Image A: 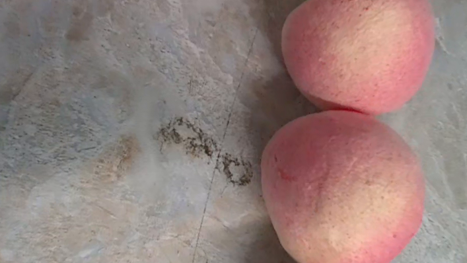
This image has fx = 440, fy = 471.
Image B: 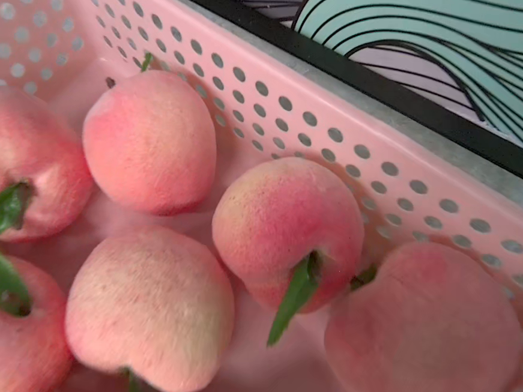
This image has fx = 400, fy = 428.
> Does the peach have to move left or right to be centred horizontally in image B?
right
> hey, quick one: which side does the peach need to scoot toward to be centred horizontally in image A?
left
